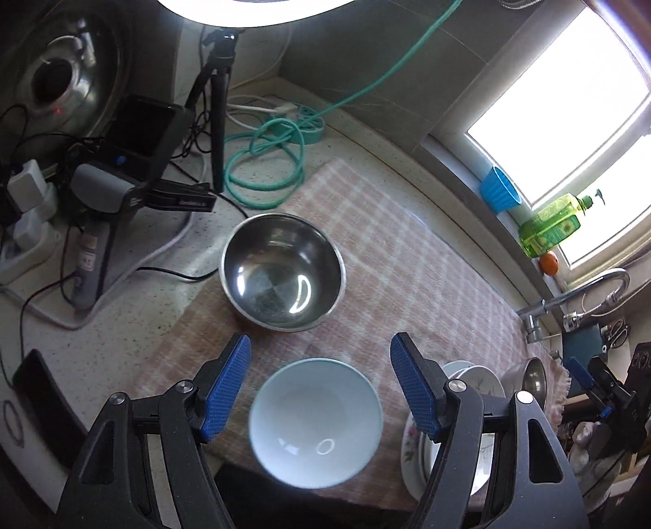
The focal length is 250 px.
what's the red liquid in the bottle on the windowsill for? the liquid is green, not red
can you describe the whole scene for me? it's a cluttered kitchen counter seen from above, with a checked cloth holding a metal bowl, a white bowl and some stacked dishes. there are cables and a black tripod toward the back, and a bright window with a faucet on the right. black robot grippers with blue pads reach in from the bottom.
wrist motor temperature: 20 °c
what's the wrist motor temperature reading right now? the wrist motor temperature reads 20 °c.
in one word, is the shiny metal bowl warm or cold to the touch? unknown
Between the spot at pixel (464, 337) and the spot at pixel (157, 384), which is at greater depth? spot at pixel (464, 337)
Compare the depth of the checked cloth located at (427, 265) and the tripod located at (218, 118); which is closer to the camera? tripod
